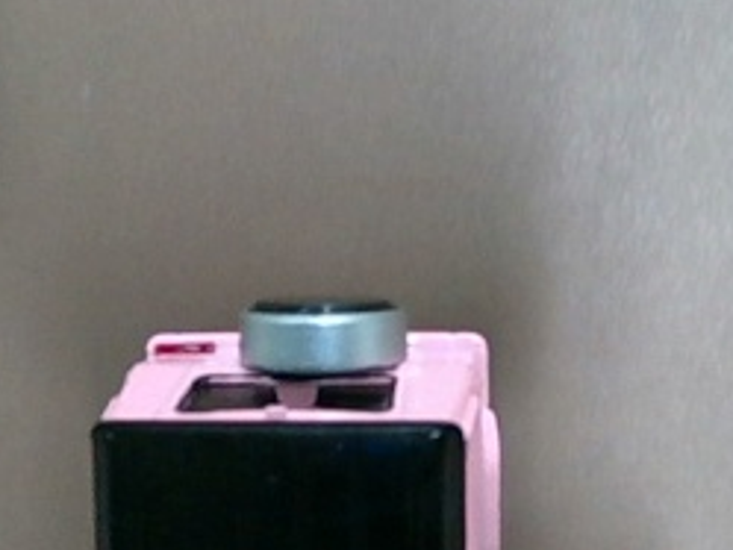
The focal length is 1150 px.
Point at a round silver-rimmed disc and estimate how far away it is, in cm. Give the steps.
Pixel: (292, 336)
Edge pixels: (242, 338), (404, 338)
Apparent size = 404 - 242 = 162 px
Physical size ≈ 1.9 cm
Distance = focal length × physical size / apparent size = 1150 × 1.9 / 162 = 13.5 cm
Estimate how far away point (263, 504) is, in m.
0.119
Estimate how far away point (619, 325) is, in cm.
17.4
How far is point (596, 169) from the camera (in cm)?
17.3
